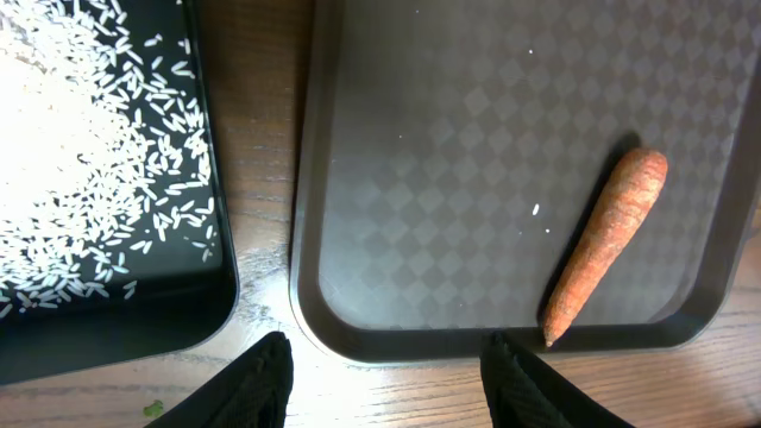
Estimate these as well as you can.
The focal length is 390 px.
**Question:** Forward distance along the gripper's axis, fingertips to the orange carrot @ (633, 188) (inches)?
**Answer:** 5.0 inches

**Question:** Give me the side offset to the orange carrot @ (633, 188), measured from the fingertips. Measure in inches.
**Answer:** 5.5 inches right

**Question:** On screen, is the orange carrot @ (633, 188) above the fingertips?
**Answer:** yes

